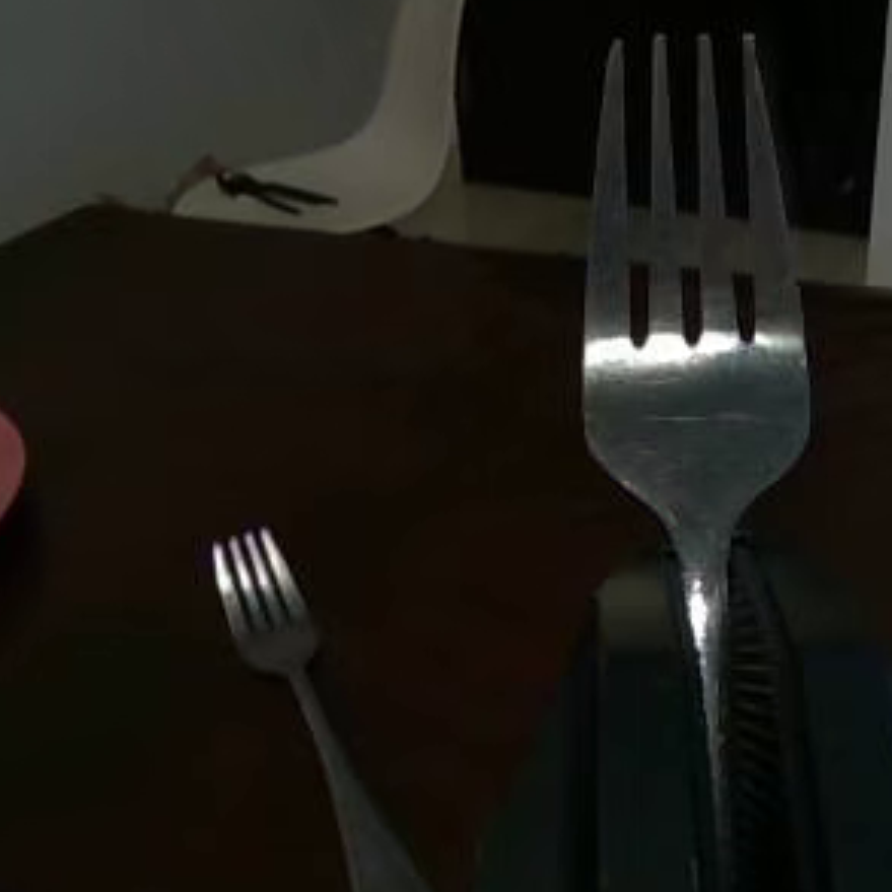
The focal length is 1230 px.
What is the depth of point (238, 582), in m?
0.376
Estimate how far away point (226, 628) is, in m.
0.356
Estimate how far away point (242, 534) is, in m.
0.403
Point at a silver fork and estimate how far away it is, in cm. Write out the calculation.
Pixel: (698, 424)
Edges: (601, 462), (793, 462)
Apparent size = 793 - 601 = 192 px
True size ≈ 1.8 cm
Distance = focal length × true size / apparent size = 1230 × 1.8 / 192 = 11.5 cm
